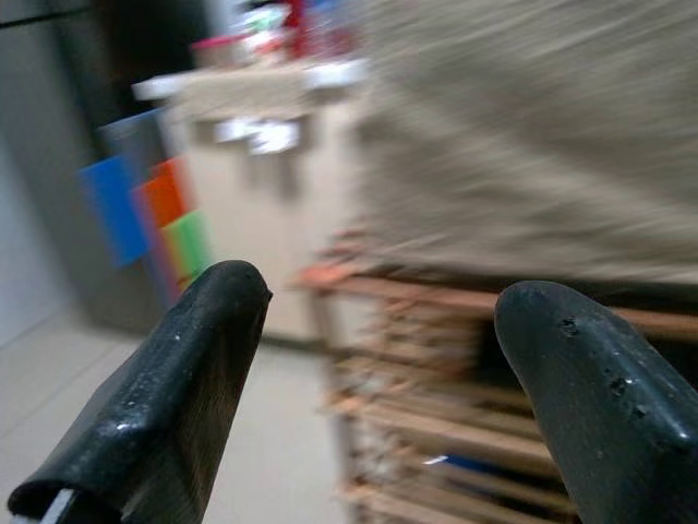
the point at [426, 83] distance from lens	13.1 inches
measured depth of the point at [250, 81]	34.5 inches
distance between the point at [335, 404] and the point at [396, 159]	13.5 inches
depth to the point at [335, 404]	22.3 inches
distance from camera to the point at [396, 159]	14.5 inches
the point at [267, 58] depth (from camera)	36.8 inches
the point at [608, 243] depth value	13.0 inches
